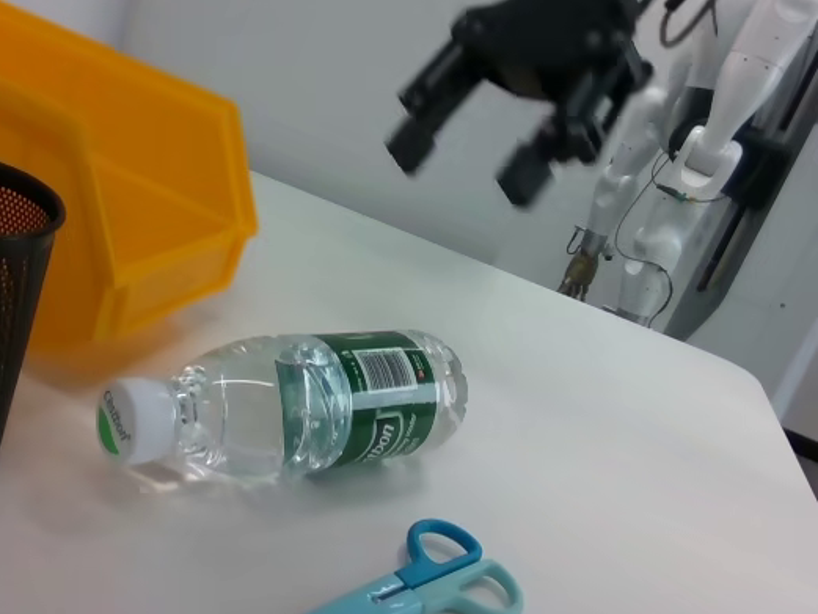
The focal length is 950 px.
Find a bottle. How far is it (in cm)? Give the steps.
Position in the image: (269, 405)
Opposite edges: (278, 337), (286, 475)
Size in pixels = √((286 − 278)² + (475 − 337)²) = 138 px
Physical size ≈ 5.7 cm
Distance from the camera = focal length × physical size ÷ size in pixels = 950 × 5.7 ÷ 138 = 39.2 cm
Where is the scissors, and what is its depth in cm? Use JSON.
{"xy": [426, 588], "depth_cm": 36.4}
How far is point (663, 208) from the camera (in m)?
1.793
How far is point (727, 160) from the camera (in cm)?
176.0
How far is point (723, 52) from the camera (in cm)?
186.8
